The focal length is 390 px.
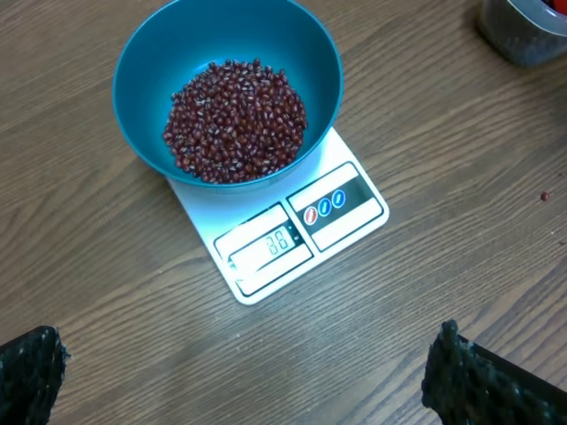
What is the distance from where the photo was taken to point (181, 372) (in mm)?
310

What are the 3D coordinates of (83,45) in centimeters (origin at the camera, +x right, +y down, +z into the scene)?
(-22.1, -18.4, 40.3)

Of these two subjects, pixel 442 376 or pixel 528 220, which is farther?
pixel 528 220

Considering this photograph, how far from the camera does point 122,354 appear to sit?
31.2 centimetres

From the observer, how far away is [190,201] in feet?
1.082

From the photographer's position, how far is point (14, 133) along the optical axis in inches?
14.57

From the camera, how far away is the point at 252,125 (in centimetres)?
31.7

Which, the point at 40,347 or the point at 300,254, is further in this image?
the point at 300,254

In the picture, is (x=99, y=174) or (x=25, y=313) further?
(x=99, y=174)

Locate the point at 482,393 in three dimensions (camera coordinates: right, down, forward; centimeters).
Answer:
(3.9, 3.6, 7.8)

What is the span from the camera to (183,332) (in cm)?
31.9

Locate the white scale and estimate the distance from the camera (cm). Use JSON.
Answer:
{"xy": [345, 202], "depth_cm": 33.8}

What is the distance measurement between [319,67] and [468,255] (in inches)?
8.06

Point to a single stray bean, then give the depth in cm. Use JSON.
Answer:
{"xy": [545, 197], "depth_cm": 36.3}

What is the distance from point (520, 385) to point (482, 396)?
0.011 metres

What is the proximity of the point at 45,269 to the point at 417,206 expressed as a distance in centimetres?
34.3

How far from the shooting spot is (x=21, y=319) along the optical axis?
317mm

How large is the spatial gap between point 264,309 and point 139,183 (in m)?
0.166

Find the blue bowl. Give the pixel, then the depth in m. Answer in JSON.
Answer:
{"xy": [137, 82], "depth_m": 0.294}

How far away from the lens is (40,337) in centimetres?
8.2
